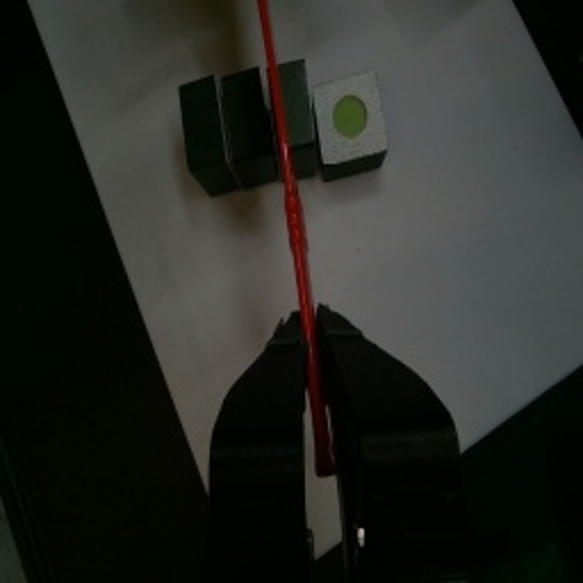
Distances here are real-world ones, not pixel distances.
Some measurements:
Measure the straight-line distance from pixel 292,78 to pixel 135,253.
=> approx 12.9 centimetres
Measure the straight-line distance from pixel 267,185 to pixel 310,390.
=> approx 14.0 centimetres
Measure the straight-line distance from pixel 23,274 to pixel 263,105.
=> approx 18.2 centimetres
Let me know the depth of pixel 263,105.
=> I'd say 19.4 centimetres.
